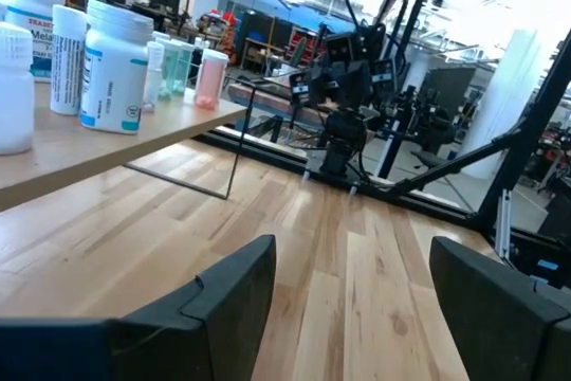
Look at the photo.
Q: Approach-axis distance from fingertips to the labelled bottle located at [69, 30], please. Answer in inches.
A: 6.2 inches
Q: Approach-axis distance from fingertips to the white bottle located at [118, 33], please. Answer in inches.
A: 6.0 inches
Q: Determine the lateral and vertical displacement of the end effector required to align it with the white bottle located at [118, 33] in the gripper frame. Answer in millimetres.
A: Left: 151 millimetres, up: 79 millimetres
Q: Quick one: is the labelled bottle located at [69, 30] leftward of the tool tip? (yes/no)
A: Yes
